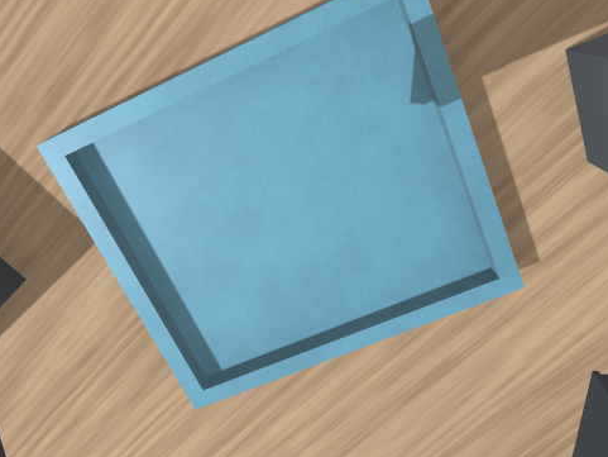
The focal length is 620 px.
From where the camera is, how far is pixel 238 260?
0.216m

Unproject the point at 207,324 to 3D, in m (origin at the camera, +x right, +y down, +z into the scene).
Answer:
(-0.035, 0.035, 0.224)

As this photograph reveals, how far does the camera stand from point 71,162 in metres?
0.195

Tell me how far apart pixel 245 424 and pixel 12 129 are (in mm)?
139

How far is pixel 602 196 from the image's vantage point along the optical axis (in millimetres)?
214

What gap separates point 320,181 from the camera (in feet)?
0.679

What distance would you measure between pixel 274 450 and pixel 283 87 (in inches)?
5.65

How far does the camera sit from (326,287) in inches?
8.67

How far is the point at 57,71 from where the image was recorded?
0.643 ft

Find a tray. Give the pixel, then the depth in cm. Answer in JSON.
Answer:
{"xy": [293, 194], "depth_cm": 20.8}

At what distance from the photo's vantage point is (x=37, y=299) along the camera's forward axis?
223 millimetres

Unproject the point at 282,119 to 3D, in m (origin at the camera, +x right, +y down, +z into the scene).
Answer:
(-0.007, -0.034, 0.200)

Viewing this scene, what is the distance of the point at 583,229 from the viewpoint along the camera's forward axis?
0.218 meters

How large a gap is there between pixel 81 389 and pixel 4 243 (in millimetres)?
64
